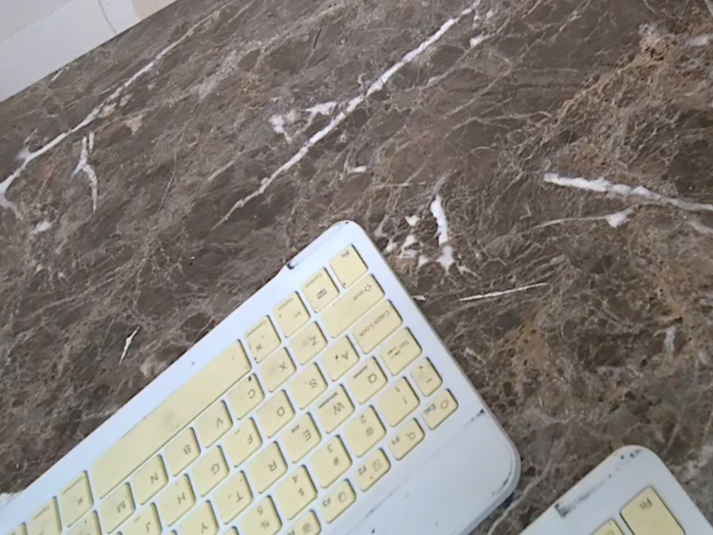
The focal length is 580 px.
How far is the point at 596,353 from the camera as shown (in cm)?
21.0

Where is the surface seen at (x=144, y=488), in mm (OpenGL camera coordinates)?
(-85, -89, -286)

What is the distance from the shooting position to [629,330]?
20.7 cm

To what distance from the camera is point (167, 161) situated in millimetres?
399

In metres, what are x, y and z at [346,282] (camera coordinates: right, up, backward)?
(-0.001, -0.006, -0.279)

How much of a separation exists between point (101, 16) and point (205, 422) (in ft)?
1.237

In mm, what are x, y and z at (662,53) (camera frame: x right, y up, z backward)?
(147, 98, -252)

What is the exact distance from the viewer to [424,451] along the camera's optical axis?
8.83 inches

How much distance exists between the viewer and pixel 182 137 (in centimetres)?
40.4

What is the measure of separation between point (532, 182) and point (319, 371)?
0.405 feet

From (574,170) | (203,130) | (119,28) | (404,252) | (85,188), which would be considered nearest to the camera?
(574,170)

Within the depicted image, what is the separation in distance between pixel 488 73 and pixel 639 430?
0.628ft

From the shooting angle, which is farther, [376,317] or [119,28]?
[119,28]

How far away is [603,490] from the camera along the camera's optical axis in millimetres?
186

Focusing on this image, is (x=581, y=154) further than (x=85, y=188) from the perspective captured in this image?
No

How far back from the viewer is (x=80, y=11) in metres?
0.532

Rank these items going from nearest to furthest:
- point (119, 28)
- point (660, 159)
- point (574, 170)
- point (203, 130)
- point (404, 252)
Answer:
point (660, 159)
point (574, 170)
point (404, 252)
point (203, 130)
point (119, 28)

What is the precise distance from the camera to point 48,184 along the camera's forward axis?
44.7 cm

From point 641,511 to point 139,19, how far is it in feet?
1.700

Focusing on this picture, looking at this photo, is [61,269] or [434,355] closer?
[434,355]

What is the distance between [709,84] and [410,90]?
158 mm

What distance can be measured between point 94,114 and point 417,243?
0.286 m

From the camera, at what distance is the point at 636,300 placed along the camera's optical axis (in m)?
0.210
